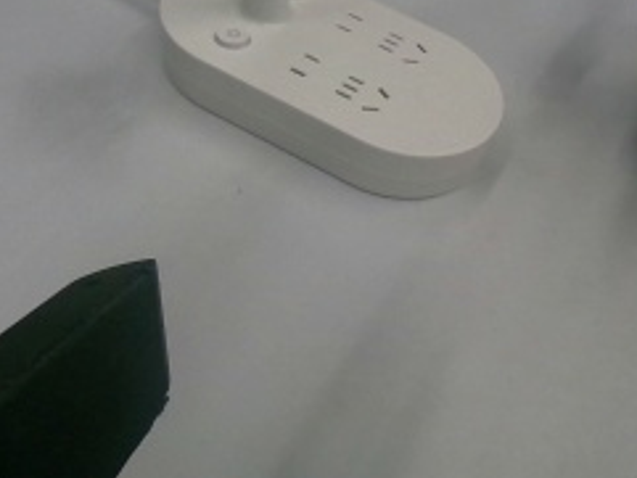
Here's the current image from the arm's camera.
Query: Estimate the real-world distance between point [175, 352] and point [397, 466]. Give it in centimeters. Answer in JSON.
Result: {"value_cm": 9.1}
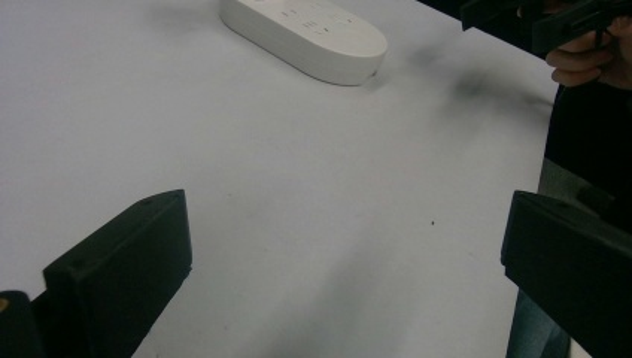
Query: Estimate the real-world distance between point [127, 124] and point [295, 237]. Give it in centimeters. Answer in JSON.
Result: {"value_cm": 12.9}
